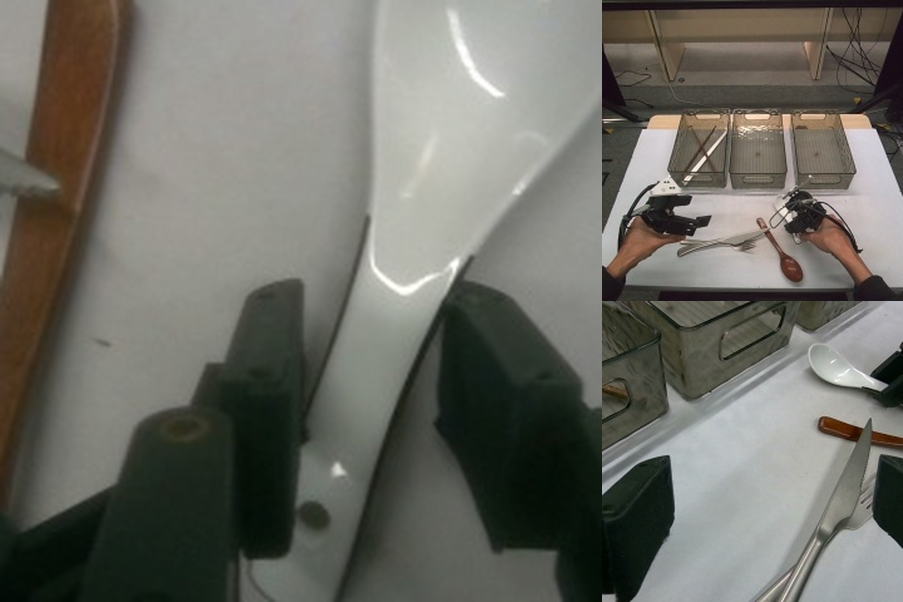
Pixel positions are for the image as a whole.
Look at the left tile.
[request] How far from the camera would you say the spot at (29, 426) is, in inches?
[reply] 4.7 inches
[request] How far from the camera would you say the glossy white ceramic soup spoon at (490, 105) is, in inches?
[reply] 3.5 inches
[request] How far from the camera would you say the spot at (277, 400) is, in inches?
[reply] 2.7 inches
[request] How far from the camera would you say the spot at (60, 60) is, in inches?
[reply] 4.5 inches
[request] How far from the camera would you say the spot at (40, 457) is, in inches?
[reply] 4.7 inches
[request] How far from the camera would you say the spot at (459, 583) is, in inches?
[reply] 4.3 inches
